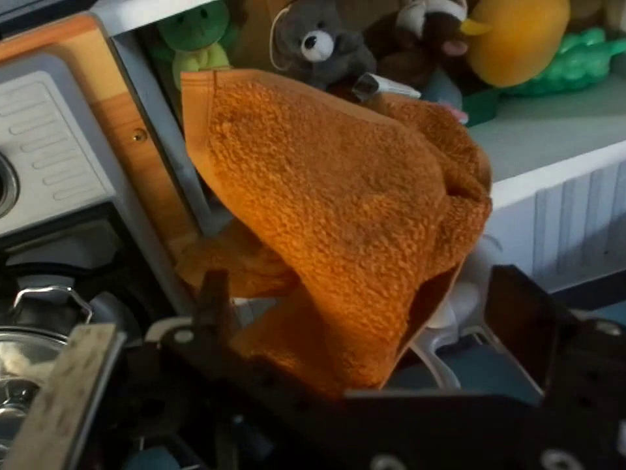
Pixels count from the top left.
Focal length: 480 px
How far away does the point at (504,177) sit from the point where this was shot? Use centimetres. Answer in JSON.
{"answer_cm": 30.6}

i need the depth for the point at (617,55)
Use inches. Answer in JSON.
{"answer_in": 14.1}

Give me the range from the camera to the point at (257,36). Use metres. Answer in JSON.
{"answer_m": 0.290}

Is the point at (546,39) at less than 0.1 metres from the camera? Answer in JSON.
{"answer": false}

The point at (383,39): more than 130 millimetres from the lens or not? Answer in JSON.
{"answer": true}

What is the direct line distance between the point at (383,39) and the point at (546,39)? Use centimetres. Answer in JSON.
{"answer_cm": 10.2}

